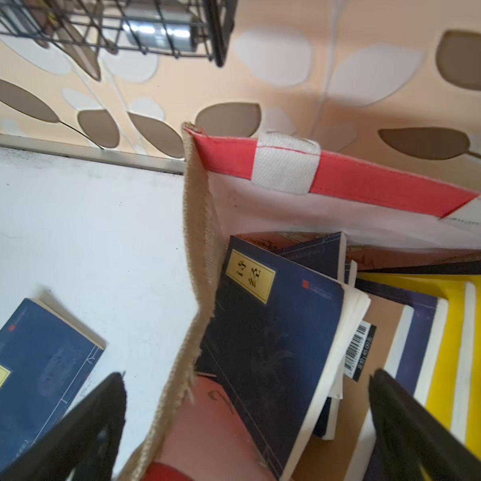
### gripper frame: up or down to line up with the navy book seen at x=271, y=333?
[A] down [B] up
[A] down

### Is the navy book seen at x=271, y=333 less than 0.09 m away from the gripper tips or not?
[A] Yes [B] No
[B] No

